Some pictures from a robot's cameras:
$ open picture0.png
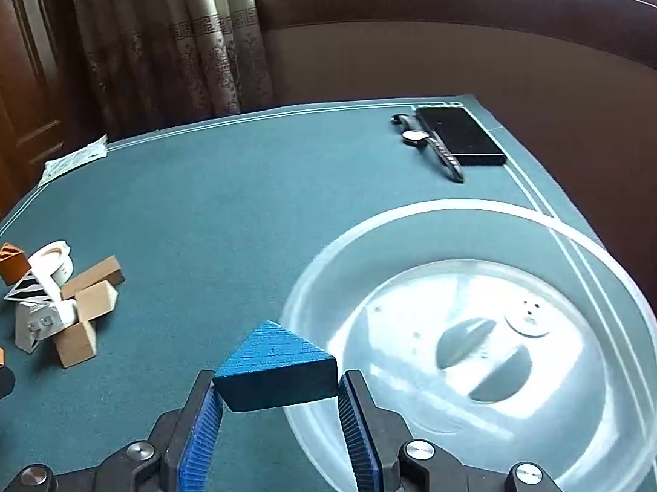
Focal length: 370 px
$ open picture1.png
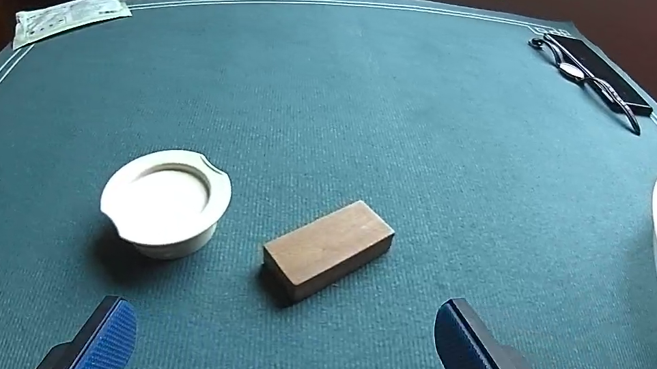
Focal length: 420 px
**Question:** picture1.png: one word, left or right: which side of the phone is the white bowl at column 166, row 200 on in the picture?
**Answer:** Left.

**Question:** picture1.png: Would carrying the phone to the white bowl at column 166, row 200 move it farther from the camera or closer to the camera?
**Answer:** Closer.

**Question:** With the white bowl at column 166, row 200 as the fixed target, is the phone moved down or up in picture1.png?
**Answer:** Down.

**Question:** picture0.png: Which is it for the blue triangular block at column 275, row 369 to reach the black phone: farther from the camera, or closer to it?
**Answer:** Farther.

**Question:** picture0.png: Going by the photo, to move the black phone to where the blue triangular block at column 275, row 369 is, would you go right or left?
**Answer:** Left.

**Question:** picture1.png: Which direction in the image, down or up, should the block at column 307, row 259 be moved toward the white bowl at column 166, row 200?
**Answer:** Up.

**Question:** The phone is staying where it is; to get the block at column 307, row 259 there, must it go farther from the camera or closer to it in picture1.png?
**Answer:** Farther.

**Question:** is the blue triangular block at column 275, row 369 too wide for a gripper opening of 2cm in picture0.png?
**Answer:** Yes.

